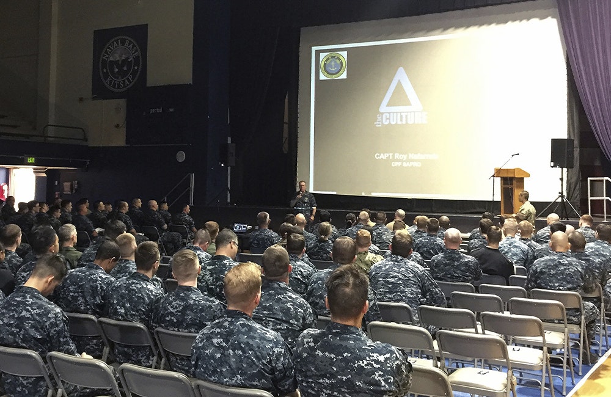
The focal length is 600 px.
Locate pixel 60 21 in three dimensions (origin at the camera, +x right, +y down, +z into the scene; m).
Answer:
(-7.61, -5.52, 18.62)

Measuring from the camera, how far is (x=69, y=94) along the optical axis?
18.4 m

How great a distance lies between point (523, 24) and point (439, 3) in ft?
5.71

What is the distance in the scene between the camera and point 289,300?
3773 millimetres

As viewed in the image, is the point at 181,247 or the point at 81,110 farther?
the point at 81,110

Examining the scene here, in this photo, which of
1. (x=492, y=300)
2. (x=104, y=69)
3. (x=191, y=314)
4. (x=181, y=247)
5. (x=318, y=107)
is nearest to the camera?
(x=191, y=314)

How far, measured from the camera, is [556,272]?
562cm

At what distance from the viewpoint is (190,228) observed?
1256 centimetres

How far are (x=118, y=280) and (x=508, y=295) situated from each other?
11.5 feet

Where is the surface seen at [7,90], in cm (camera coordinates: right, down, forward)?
(-923, -334, 1856)

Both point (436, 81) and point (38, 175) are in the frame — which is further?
point (38, 175)

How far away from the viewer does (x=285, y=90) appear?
49.8 ft

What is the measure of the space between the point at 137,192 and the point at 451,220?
9143mm

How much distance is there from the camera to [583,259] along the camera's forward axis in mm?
5902

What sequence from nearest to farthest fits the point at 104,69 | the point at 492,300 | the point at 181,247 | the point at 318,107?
the point at 492,300 < the point at 181,247 < the point at 318,107 < the point at 104,69

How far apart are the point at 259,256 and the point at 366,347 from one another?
5053 millimetres

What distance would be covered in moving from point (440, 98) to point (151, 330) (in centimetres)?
969

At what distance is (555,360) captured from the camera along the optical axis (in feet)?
18.8

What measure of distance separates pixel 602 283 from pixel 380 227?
133 inches

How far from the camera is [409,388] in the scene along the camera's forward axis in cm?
293

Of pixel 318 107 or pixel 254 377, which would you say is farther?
pixel 318 107

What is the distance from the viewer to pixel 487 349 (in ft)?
12.6

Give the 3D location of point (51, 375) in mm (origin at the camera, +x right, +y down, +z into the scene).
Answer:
(-1479, 1031, 3480)
